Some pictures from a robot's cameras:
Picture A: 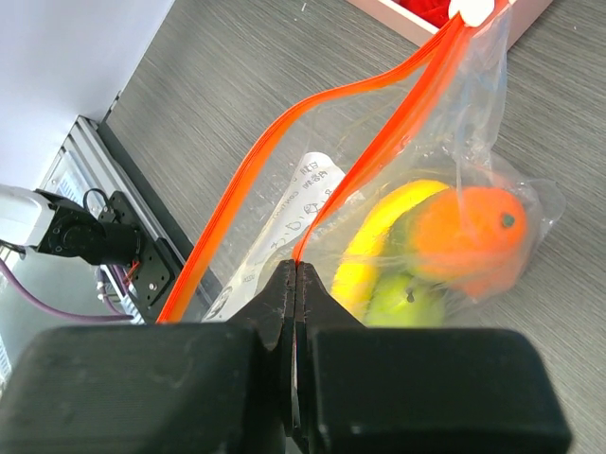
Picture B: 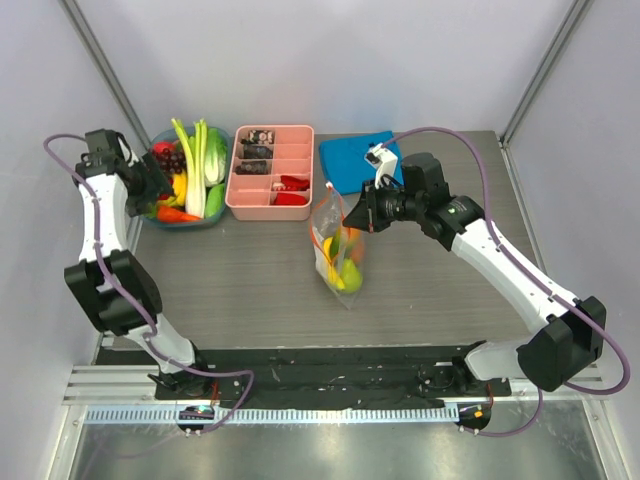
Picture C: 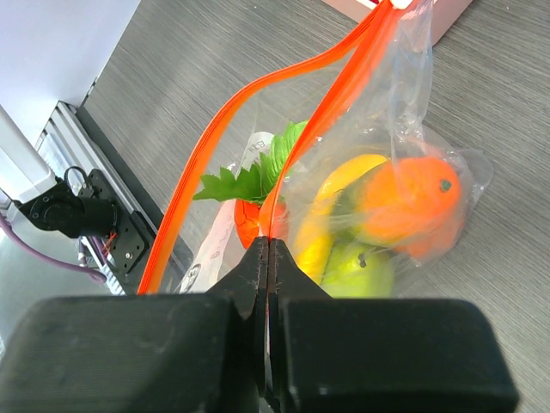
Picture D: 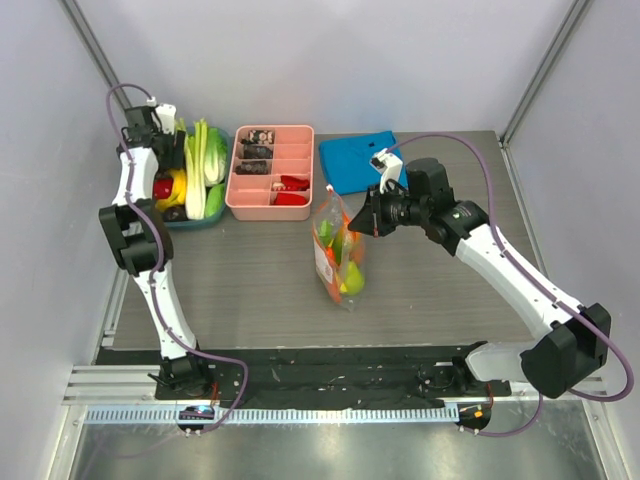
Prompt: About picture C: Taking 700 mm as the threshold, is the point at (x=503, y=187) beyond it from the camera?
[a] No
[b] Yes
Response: a

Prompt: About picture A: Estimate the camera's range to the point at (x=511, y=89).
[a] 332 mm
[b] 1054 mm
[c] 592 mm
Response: a

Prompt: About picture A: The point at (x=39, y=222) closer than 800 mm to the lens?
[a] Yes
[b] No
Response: a

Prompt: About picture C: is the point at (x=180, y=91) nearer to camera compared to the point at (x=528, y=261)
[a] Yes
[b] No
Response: b

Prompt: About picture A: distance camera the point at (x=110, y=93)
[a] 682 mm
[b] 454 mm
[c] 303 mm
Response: a

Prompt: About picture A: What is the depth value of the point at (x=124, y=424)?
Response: 30 mm.

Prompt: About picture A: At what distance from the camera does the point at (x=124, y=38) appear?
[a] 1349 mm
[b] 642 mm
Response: b

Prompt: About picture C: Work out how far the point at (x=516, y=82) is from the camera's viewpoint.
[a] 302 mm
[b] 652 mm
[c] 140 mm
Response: a

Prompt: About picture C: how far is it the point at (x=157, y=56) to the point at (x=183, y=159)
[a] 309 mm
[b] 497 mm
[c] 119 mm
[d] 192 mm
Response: d

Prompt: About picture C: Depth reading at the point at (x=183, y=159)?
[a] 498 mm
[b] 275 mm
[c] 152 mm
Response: a

